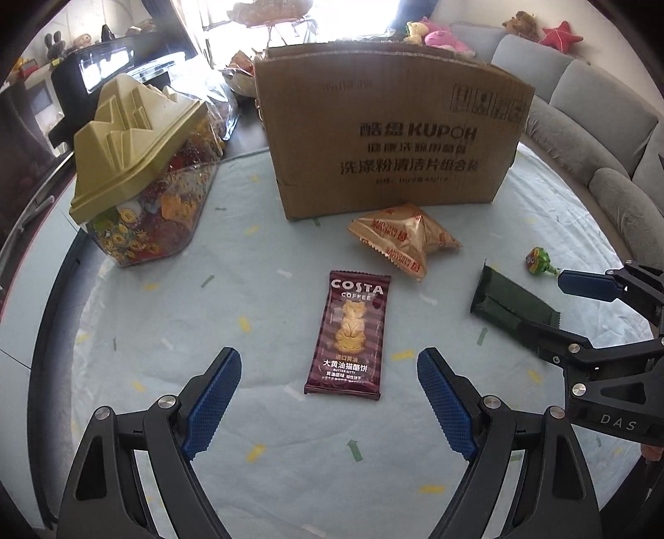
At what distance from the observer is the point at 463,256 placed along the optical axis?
0.655 feet

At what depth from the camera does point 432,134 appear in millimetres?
164

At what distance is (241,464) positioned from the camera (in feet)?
0.404

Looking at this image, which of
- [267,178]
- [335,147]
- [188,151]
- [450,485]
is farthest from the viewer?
[267,178]

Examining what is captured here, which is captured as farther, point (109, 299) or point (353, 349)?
point (109, 299)

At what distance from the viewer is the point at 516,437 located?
0.053 meters

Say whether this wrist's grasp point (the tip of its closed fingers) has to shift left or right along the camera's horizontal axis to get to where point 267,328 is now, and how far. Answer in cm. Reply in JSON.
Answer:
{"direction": "left", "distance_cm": 4.3}

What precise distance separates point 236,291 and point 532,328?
236 millimetres

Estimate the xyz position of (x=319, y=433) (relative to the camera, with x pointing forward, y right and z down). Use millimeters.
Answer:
(135, -6, 91)

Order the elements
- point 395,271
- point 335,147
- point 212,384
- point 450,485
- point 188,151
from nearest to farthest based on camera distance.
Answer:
point 212,384 < point 450,485 < point 335,147 < point 395,271 < point 188,151

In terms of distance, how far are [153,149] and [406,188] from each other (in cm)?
22.9

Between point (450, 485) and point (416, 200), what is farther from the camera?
point (416, 200)

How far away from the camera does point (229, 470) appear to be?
0.120 meters

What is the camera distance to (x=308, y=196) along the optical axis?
0.684 ft

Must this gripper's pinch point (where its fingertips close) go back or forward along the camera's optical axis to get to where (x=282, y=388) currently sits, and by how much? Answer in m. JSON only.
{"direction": "forward", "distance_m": 0.021}

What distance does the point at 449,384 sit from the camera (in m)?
0.081

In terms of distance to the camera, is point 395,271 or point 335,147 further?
point 395,271

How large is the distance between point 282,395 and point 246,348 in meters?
0.043

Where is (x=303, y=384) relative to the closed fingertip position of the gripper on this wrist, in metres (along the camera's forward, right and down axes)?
(0.022, -0.016, 0.030)

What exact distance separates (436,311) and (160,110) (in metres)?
0.323

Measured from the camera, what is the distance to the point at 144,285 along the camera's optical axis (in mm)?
204

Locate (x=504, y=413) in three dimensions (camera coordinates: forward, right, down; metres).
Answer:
(0.060, 0.057, 0.043)

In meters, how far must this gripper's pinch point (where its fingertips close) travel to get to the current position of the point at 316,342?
0.032

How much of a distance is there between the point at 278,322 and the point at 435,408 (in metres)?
0.122

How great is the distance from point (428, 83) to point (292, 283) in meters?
0.182

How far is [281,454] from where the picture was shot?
5.03 inches

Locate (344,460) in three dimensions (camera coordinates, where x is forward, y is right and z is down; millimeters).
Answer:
(125, 9, 105)
